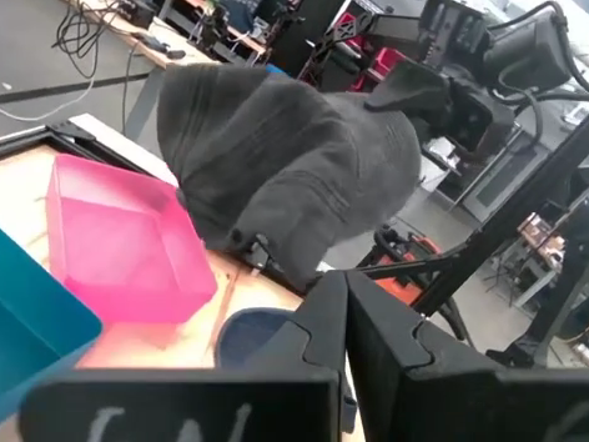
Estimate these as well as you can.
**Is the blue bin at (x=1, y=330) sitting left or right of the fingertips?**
Left, that's it.

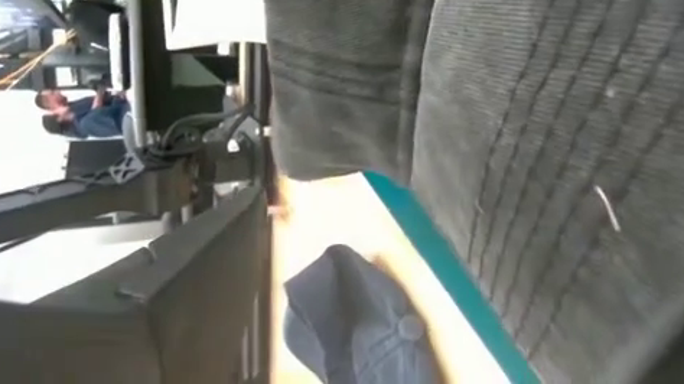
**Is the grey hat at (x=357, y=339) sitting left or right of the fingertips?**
Left, that's it.

